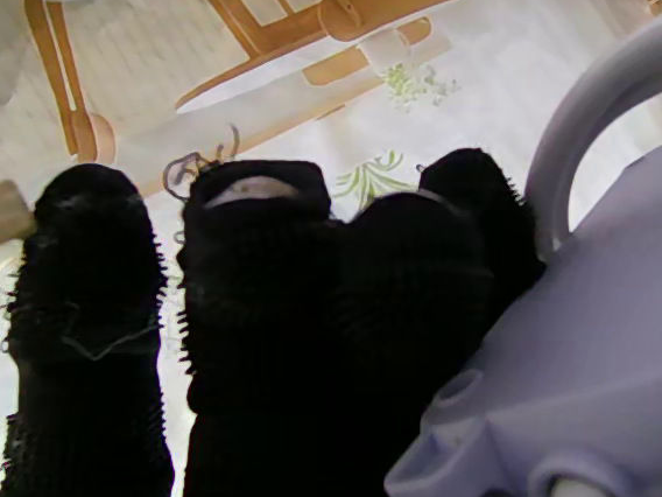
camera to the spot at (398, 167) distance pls about 23.1 inches
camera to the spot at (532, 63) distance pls about 25.4 inches
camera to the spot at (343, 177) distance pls about 22.5 inches
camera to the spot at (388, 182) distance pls about 22.9 inches
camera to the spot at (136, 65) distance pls about 21.4 inches
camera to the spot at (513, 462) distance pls about 2.9 inches
